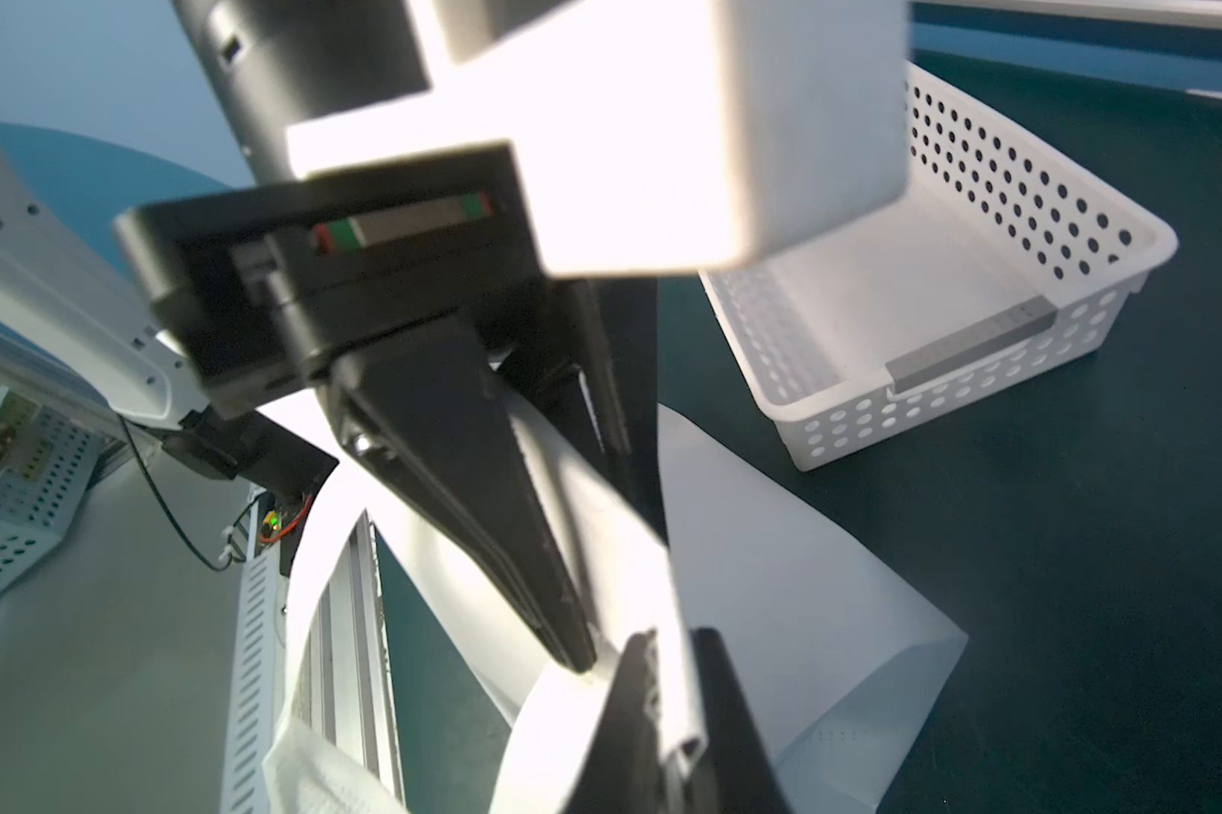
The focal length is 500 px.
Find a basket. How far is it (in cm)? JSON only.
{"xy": [970, 287], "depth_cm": 35.9}
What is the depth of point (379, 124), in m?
0.075
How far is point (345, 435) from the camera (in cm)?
9.9
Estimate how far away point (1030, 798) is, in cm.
21.3
